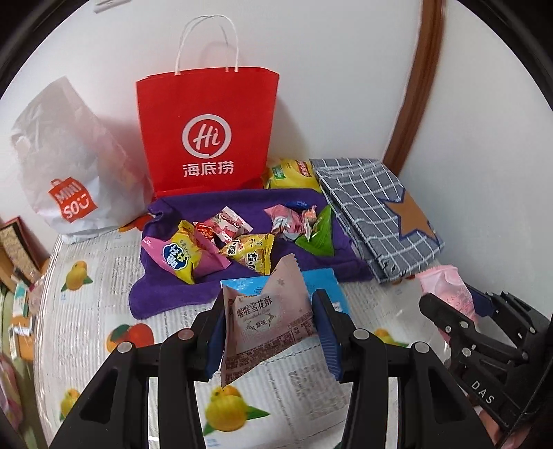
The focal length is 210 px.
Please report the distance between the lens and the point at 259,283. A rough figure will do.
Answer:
Looks like 0.26 m.
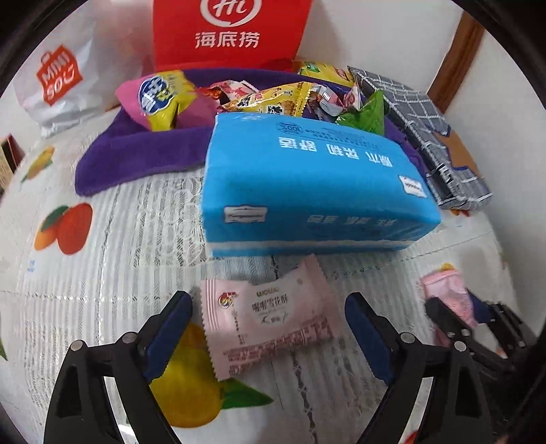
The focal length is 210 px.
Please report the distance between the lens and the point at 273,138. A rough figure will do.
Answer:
Looks like 0.11 m.
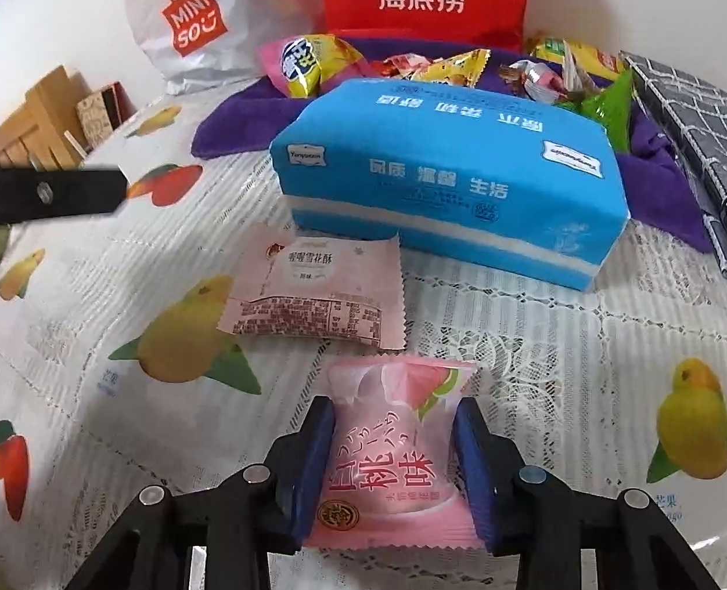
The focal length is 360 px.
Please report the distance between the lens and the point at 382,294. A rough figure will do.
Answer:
Looks like 0.14 m.
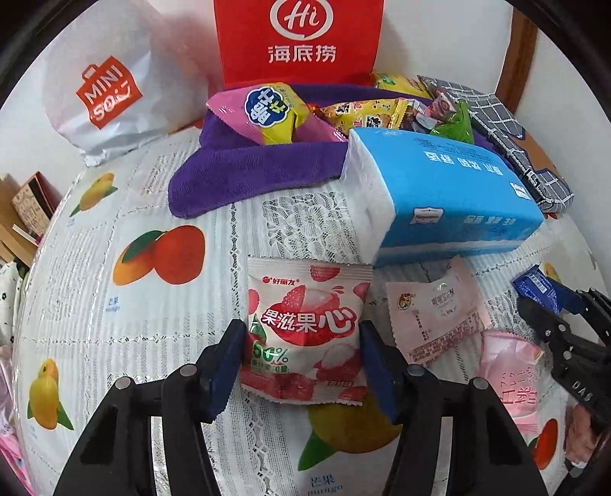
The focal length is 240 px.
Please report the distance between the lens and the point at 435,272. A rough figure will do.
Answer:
Looks like 0.14 m.
